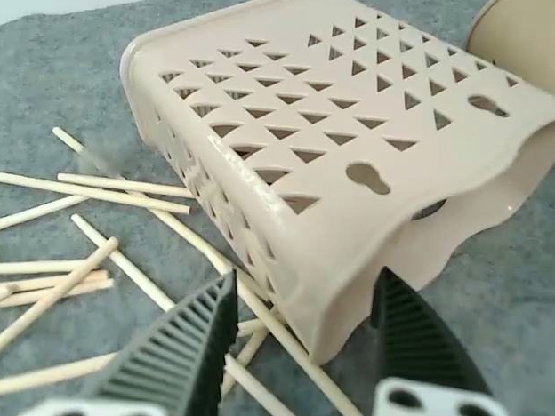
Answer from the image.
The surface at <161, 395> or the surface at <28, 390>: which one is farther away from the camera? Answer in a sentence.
The more distant is the surface at <28, 390>.
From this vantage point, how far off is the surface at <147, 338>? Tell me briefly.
94 millimeters, roughly.
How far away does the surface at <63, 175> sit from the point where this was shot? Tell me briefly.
Roughly 257 millimeters from the viewpoint.
